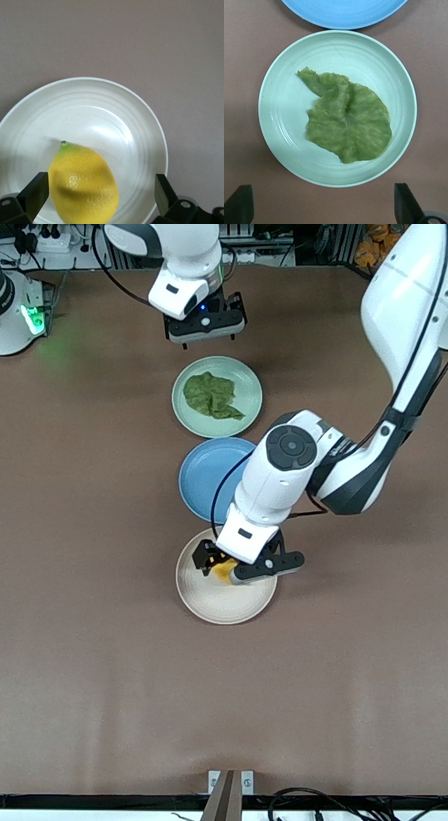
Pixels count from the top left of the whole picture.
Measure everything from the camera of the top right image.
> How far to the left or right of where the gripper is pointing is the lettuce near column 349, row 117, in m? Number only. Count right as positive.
+0.023
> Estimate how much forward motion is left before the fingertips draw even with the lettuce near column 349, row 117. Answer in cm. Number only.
14.9
